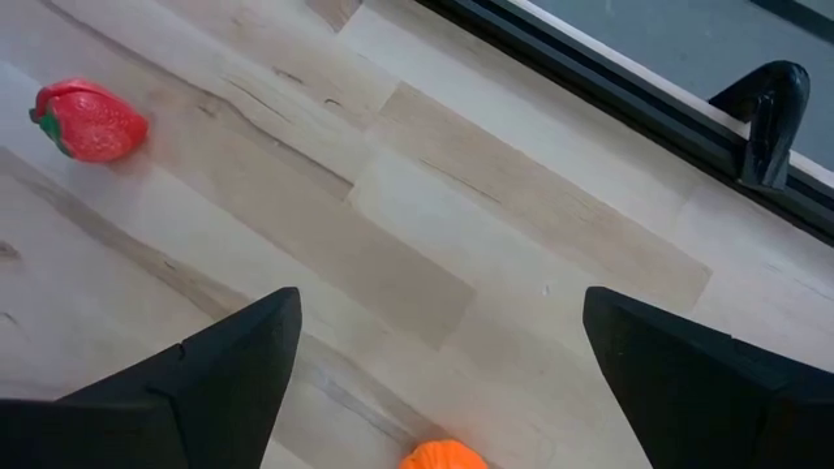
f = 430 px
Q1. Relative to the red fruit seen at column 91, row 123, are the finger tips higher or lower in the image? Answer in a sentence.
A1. In the image, the finger tips appear lower than the red fruit seen at column 91, row 123.

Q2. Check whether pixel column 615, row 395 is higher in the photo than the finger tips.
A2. No.

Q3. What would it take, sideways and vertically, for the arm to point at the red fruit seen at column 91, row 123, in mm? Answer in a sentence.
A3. Shift 189mm to the left and 31mm up.

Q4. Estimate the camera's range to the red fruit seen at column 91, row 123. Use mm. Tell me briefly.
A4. Approximately 231mm.

